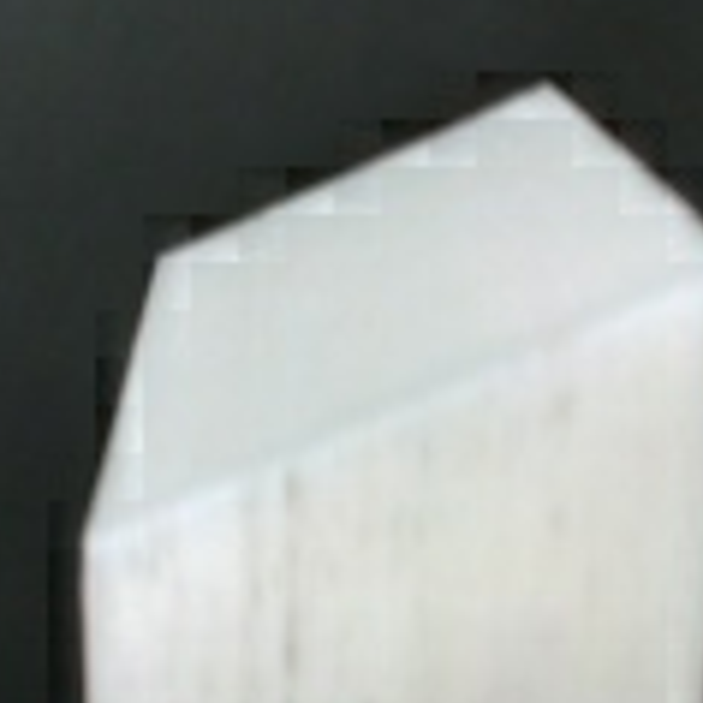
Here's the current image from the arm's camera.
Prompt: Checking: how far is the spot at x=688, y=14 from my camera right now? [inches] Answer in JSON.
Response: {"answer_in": 3.3}

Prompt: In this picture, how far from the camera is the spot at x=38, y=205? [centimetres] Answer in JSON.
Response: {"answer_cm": 8.4}

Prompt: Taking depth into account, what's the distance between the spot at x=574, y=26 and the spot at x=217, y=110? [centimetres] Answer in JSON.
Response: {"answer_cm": 3.2}

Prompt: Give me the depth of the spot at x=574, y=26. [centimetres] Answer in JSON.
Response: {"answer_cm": 8.4}

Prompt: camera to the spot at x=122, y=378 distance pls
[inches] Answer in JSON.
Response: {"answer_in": 3.4}

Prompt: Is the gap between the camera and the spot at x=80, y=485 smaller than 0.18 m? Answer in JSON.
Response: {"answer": true}

